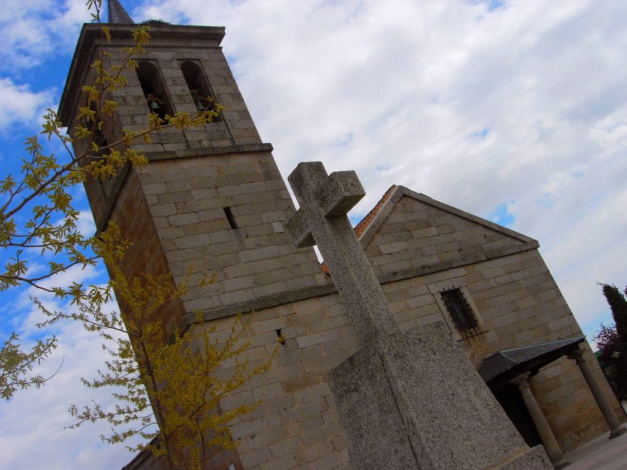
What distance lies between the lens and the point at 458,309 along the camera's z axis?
40.5 ft

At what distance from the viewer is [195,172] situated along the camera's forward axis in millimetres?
11484

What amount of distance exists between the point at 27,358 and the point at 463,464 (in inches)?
174

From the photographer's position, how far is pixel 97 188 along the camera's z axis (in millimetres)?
13883

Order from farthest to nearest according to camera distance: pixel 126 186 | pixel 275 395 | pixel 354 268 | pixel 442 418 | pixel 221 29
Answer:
pixel 221 29, pixel 126 186, pixel 275 395, pixel 354 268, pixel 442 418

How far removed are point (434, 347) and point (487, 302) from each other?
29.6 feet

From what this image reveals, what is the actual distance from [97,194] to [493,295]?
931 centimetres

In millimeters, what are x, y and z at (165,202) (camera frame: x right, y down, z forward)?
(-2725, -592, 10820)

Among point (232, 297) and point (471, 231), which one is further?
point (471, 231)

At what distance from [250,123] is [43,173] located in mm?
7661

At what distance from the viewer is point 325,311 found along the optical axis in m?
10.7

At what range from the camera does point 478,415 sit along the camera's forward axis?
3801 millimetres

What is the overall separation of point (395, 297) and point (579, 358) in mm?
3663

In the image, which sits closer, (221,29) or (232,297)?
(232,297)

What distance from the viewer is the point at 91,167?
18.9 ft

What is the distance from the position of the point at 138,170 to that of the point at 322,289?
13.5 ft

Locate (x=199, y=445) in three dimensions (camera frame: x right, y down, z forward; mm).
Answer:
(-1853, 3430, 9578)

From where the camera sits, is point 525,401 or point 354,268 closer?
point 354,268

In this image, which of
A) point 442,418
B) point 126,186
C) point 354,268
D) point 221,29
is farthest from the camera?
point 221,29

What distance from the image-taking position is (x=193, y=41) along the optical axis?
13984 millimetres

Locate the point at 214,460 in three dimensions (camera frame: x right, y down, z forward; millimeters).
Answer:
(-1571, 3584, 9328)

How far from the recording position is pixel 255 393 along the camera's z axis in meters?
9.34

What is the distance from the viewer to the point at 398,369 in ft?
12.5
